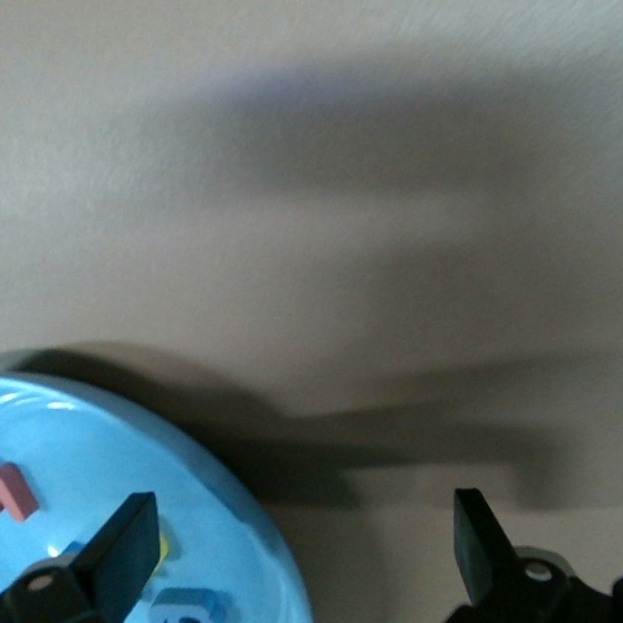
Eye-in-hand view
the blue plate at pixel <85, 447> fingertip range:
9.3 cm.
